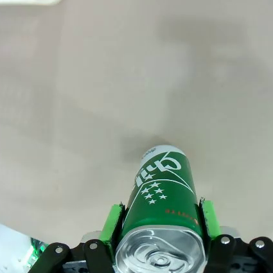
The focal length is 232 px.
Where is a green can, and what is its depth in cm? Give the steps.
Position in the image: (164, 196)
Edge pixels: (126, 214), (199, 214)
Size in the image = 199 - 126 = 73 px
Actual size ~ 3.9 cm
Depth = focal length * actual size / size in the image = 232 * 3.9 / 73 = 12.4 cm
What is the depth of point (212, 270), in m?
0.08
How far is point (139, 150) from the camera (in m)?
0.25
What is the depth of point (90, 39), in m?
0.21
